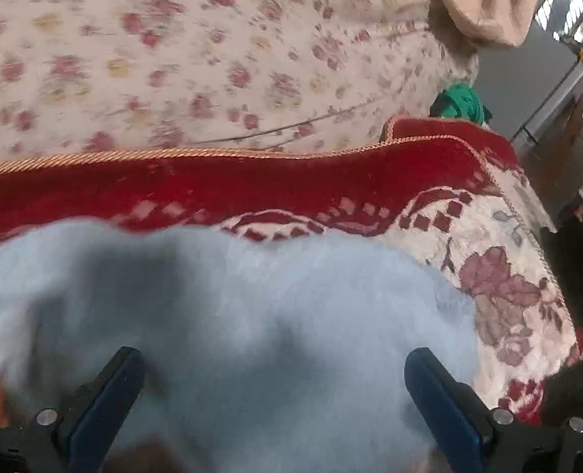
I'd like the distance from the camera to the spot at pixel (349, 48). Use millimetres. 424
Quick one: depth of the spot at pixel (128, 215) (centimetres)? 27.3
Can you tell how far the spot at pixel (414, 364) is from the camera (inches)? 4.0
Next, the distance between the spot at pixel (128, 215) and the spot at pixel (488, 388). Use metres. 0.470
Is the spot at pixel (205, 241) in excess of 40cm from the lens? No.
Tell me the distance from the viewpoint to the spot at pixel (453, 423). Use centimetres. 6.9
